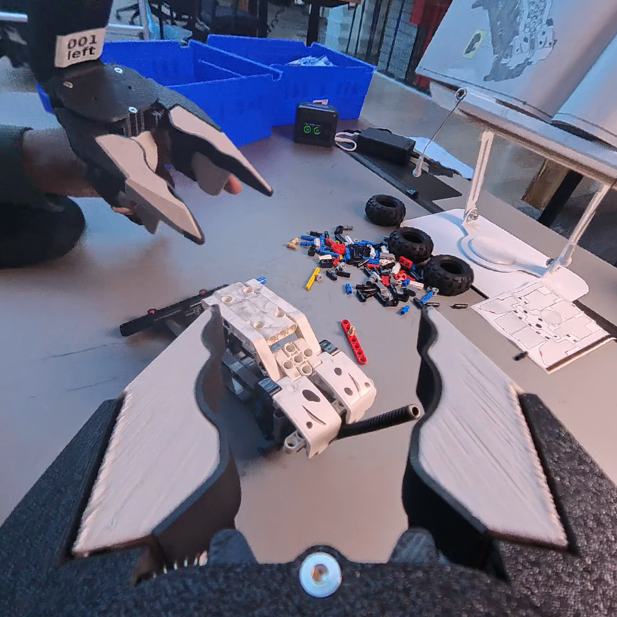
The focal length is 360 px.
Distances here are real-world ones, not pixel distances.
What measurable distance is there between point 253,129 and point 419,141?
117.7 cm

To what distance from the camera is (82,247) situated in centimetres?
39.1

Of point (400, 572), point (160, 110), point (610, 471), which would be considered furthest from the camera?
point (160, 110)

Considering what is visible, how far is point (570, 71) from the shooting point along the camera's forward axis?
0.343m

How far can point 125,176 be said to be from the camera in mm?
273

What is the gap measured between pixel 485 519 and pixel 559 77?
43.2 centimetres

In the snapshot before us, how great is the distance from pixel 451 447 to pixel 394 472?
194mm

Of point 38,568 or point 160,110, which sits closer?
point 38,568

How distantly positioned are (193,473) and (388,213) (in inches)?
18.71

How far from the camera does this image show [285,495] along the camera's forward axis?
0.223 meters

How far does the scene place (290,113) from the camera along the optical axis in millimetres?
761

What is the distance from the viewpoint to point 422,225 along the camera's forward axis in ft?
1.723

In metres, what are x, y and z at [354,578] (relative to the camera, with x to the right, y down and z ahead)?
(0.007, 0.039, 0.047)

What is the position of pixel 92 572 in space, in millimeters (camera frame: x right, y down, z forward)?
(-33, 41, 53)

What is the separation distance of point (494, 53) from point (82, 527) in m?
0.507

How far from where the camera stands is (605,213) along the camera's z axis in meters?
2.624

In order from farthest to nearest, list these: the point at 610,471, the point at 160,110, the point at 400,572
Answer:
the point at 160,110 > the point at 610,471 > the point at 400,572

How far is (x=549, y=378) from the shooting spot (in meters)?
0.330

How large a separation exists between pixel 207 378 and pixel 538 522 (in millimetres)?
80

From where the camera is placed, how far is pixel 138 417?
0.271ft

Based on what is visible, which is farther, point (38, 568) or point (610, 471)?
point (610, 471)

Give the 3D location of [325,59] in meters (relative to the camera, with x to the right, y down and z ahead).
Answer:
(0.042, -0.547, 0.862)
